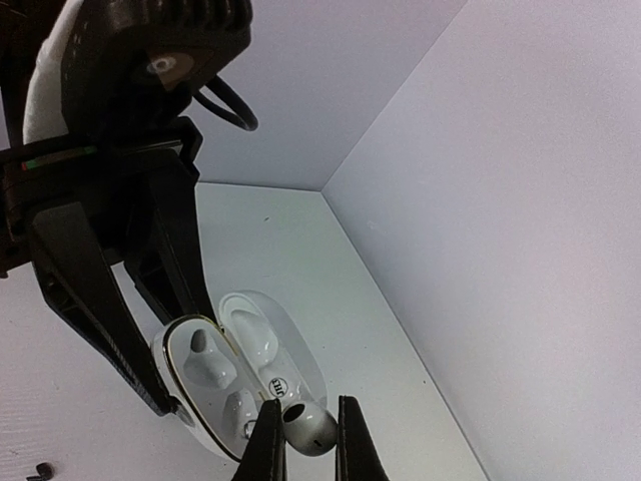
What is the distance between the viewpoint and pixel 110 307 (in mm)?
94

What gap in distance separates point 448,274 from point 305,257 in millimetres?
269

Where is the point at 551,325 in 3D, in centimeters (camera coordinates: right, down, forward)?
(38.8, 13.7, 45.9)

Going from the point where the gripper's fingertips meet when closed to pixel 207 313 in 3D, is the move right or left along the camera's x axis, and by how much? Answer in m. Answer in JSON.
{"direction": "left", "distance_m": 0.037}

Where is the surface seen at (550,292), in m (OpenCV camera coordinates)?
(0.381, 0.082, 0.461)

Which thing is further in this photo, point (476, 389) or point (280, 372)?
point (476, 389)

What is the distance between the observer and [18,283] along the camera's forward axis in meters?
0.316

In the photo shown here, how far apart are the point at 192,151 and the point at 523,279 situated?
54.4cm

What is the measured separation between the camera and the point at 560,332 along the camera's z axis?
17.56 inches

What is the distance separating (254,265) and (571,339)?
21.29 inches

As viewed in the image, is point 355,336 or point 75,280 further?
point 355,336

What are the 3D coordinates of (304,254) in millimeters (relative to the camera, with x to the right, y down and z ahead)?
(-16, 24, 653)

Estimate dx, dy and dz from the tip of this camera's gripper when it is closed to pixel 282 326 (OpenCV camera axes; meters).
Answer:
(-0.010, -0.024, 0.020)

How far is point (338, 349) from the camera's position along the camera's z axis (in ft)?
1.768

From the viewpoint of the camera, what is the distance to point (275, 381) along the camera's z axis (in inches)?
4.24

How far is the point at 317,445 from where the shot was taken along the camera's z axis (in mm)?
70

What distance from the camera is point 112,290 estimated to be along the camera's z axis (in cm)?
9.6

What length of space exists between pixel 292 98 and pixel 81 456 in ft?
1.979

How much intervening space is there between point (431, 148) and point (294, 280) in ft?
1.169

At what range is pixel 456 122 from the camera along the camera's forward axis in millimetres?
577

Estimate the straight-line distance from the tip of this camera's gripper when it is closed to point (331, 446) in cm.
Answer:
2.3

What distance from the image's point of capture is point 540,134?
46.2 cm

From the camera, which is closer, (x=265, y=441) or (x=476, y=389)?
(x=265, y=441)

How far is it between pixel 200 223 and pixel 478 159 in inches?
19.41

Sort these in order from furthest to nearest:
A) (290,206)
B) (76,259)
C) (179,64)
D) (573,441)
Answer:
(290,206) → (573,441) → (76,259) → (179,64)

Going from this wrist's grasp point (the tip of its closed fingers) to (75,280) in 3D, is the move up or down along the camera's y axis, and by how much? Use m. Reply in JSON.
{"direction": "up", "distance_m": 0.040}

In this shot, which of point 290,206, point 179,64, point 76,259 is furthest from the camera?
point 290,206
